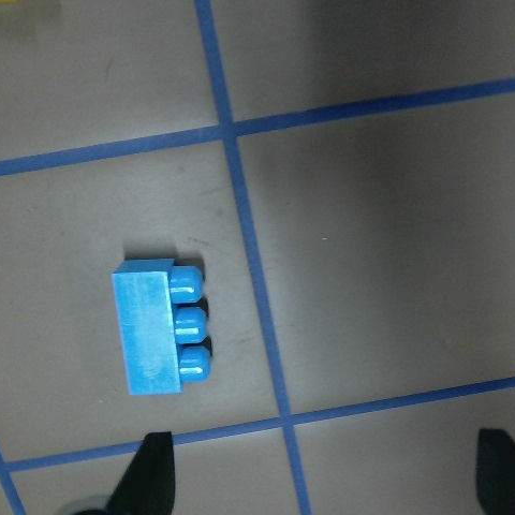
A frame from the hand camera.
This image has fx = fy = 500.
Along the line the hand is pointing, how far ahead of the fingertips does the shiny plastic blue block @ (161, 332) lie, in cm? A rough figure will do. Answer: around 19 cm
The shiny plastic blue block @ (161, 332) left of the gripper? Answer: yep
